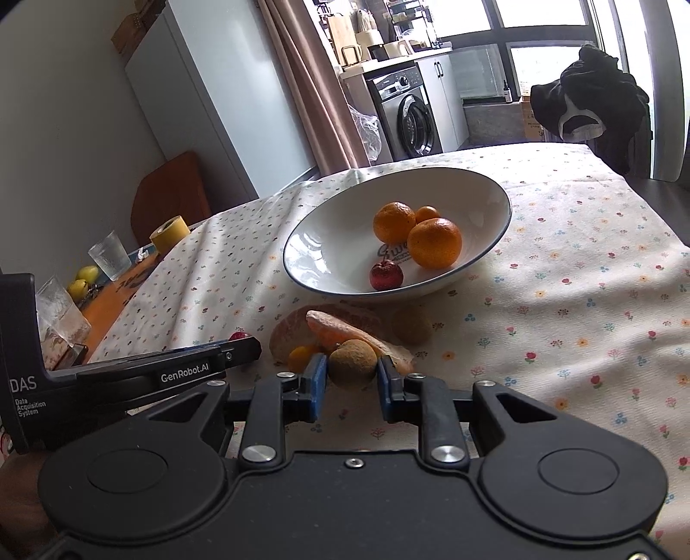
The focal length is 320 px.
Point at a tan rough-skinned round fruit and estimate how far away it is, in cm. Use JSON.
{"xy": [353, 363], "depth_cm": 13.0}
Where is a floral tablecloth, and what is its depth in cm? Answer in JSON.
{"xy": [561, 301], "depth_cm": 18.6}
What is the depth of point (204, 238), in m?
0.49
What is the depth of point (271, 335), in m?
0.24
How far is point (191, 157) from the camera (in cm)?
102.2
